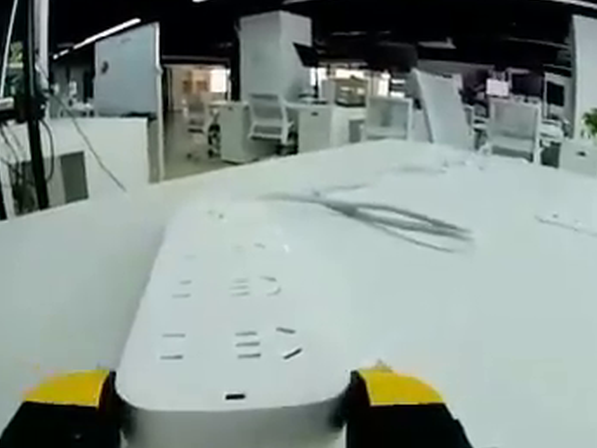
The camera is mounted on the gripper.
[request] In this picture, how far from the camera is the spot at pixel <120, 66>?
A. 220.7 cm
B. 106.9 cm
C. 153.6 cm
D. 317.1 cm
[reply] A.
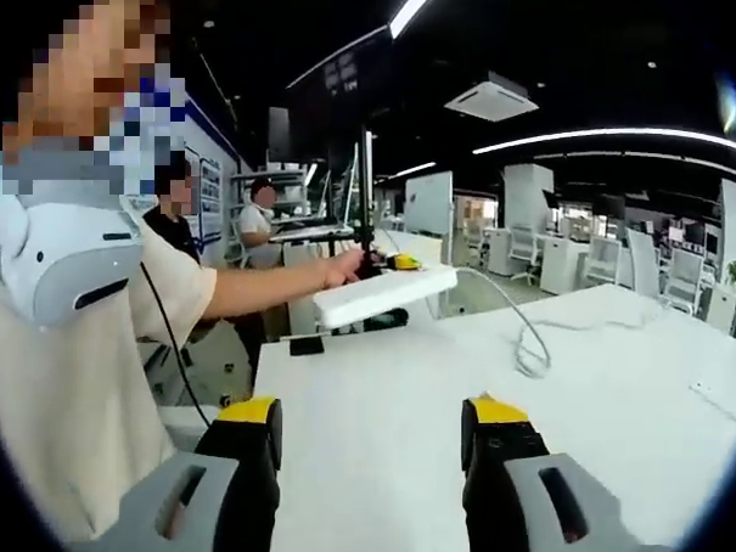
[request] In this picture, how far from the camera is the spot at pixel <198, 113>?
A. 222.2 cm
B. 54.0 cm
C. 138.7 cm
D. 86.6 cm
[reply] A.
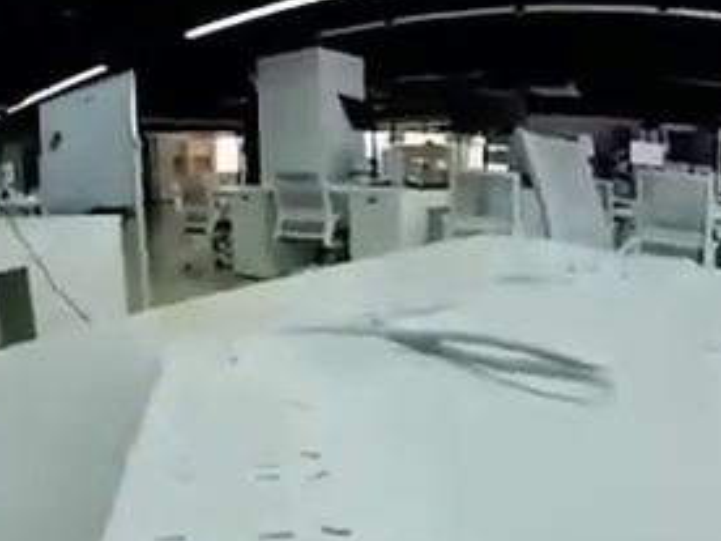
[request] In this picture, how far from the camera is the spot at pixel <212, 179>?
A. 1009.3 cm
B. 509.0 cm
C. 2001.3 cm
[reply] B.
